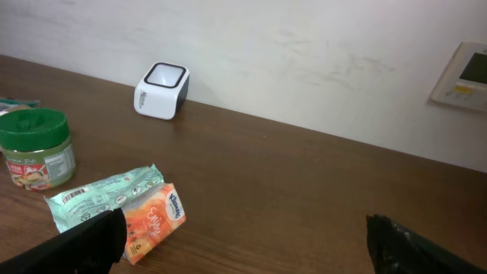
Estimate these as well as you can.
Question: I'd like the distance from the camera to the jar seen at 34,129. Measure in millimeters.
Answer: ~275 mm

Question: Should you shift left or right to be lined up with the jar seen at 34,129?
Answer: left

